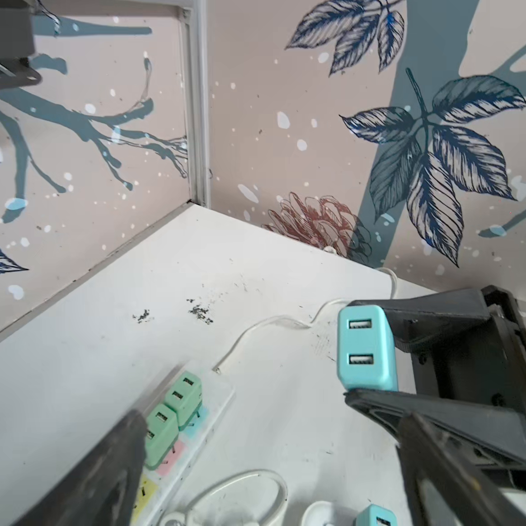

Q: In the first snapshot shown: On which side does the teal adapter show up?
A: right
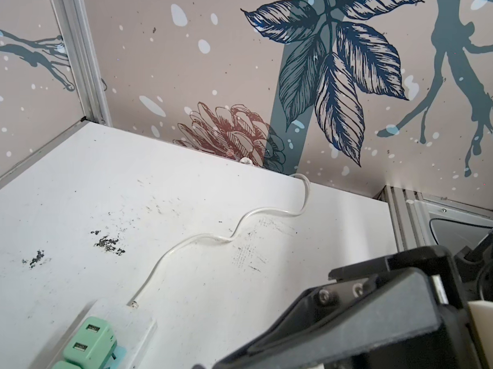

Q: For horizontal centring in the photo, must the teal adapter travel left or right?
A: right
